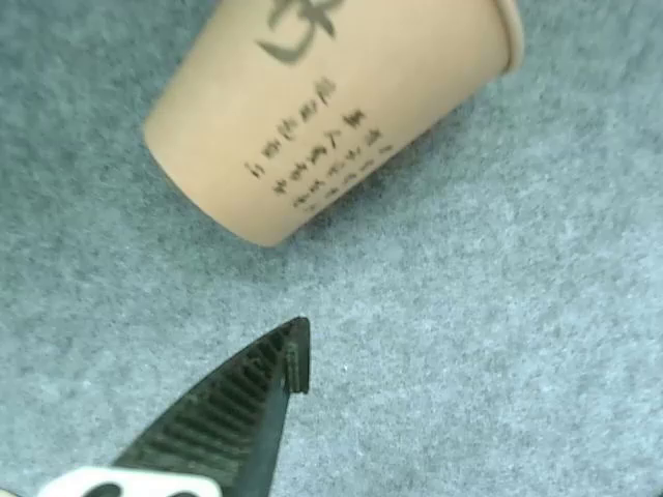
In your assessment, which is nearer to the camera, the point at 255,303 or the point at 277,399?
the point at 277,399

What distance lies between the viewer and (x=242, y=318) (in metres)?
0.20

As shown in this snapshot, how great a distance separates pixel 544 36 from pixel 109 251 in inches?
7.60

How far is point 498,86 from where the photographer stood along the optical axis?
0.18 m

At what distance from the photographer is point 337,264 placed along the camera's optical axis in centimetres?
19.5

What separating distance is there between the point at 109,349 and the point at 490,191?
0.572 feet

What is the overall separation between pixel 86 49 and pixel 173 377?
0.459 ft

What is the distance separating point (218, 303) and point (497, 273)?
117mm

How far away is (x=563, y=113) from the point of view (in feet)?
0.60

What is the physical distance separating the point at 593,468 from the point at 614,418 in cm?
2.4

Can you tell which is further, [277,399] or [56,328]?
[56,328]

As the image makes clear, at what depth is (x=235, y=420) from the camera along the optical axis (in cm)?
9.2

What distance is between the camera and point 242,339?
202 millimetres

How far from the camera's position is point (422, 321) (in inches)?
7.73

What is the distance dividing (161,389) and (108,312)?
4.1 cm

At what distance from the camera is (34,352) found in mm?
208

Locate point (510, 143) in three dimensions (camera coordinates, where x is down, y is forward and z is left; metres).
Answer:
(-0.039, 0.184, -0.071)

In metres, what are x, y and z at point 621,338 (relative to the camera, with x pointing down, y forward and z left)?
(0.039, 0.193, -0.120)

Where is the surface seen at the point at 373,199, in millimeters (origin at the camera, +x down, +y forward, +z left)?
(-18, 190, -19)

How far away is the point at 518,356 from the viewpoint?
0.646 ft
